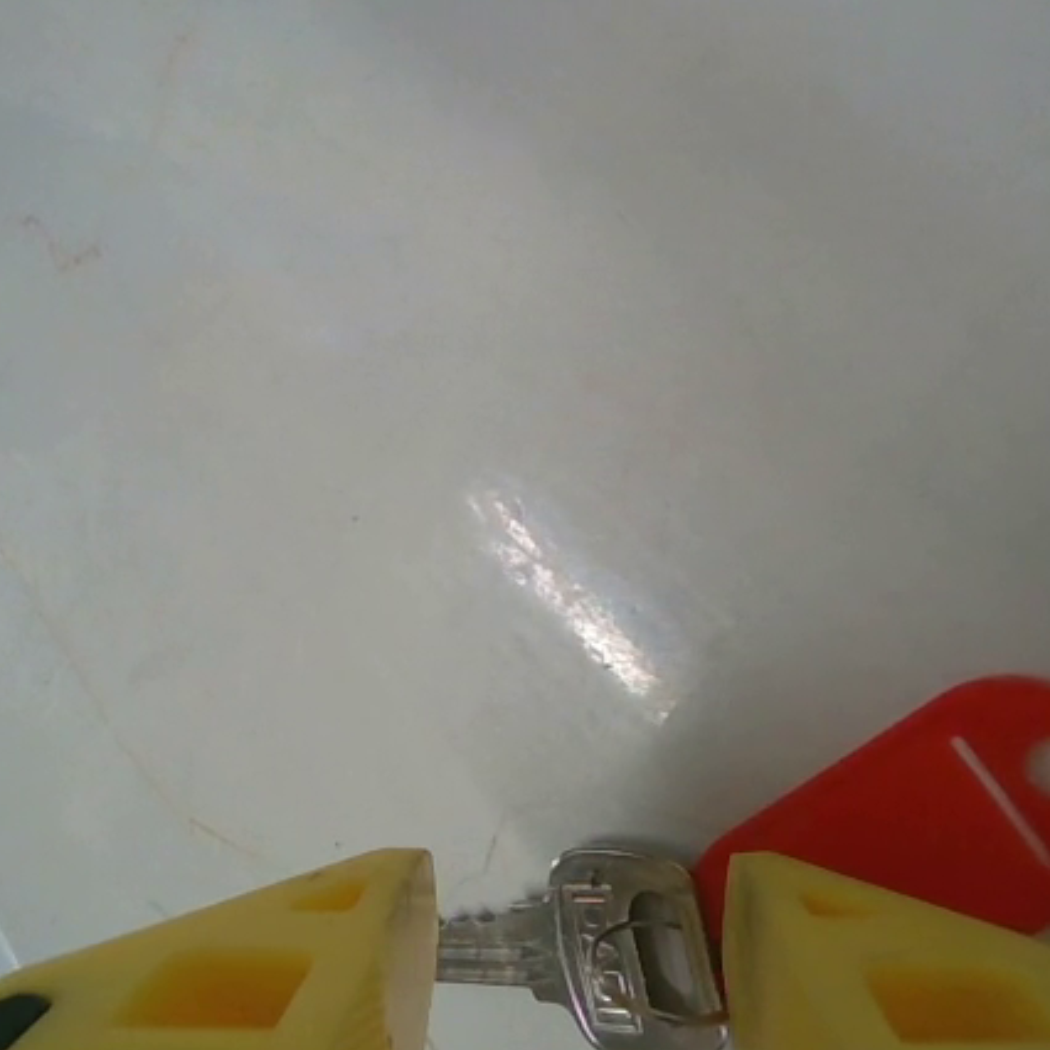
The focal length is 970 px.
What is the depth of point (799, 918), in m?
0.076
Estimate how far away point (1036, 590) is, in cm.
8.9
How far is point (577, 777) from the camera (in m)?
0.114
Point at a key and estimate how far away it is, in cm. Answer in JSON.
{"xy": [629, 955], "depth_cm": 10.5}
